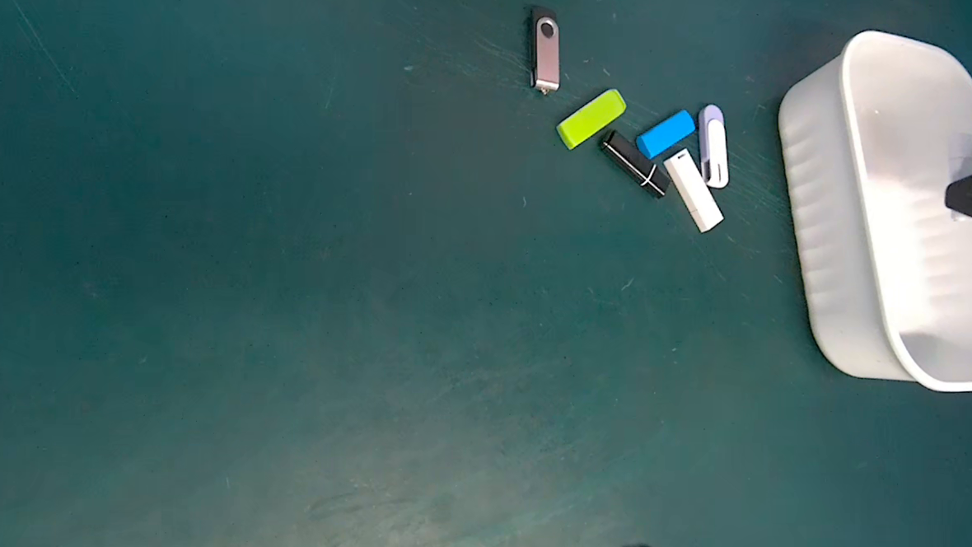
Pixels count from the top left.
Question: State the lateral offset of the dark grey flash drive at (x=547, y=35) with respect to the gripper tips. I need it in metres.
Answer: 0.068 m right

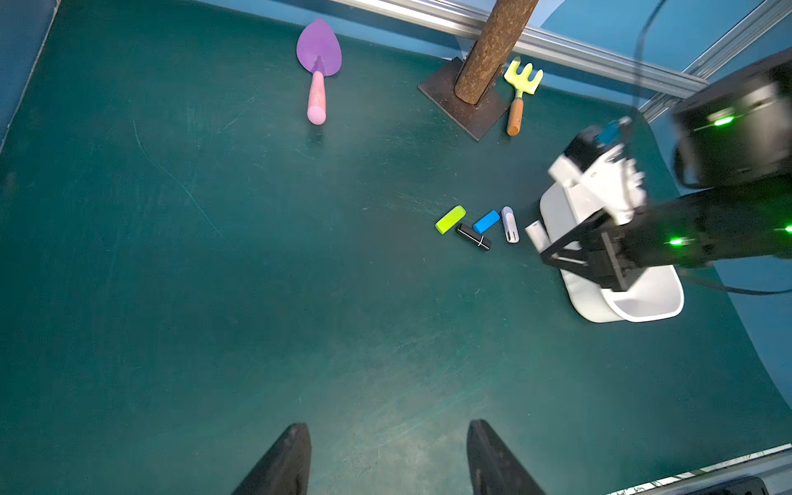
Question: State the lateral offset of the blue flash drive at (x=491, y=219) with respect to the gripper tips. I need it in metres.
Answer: 0.148 m right

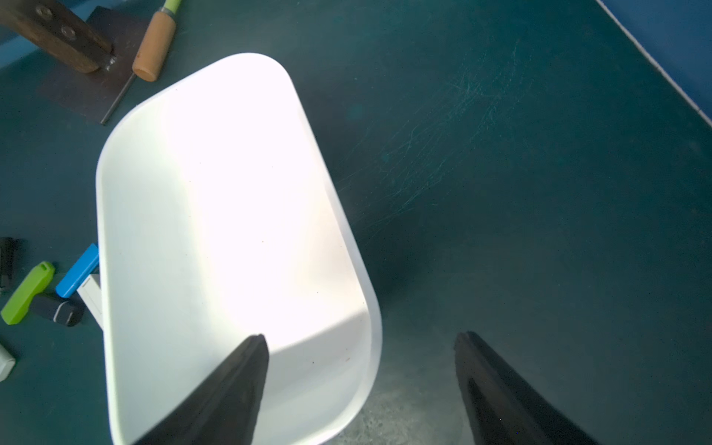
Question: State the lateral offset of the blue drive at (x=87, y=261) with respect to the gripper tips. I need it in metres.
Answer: 0.268 m left

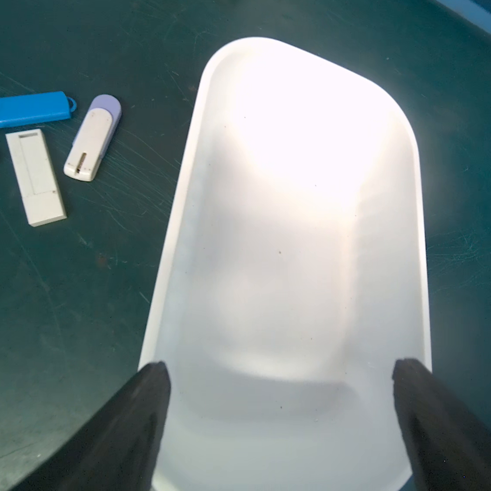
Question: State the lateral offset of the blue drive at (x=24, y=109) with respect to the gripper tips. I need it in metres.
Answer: 0.166 m left

